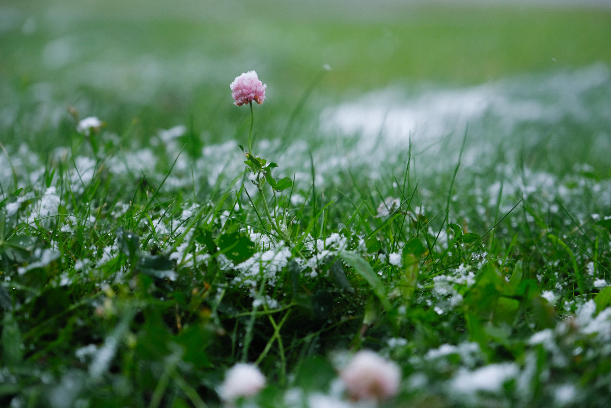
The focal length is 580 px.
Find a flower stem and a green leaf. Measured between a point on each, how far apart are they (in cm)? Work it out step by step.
Flower stem: at (251, 129), depth ≈ 28.0 cm
Green leaf: at (367, 276), depth ≈ 26.8 cm
Gap in the image plane ≈ 8.9 cm
Depth gap = 28.0 - 26.8 = 1.2 cm
Distance = √(gap in the image plane² + depth gap²) = √(8.9² + 1.2²) = 9.0 cm
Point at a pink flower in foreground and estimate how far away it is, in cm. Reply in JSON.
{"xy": [370, 377], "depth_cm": 19.0}
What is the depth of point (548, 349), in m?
0.229
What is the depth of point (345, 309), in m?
0.283
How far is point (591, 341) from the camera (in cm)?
23.6
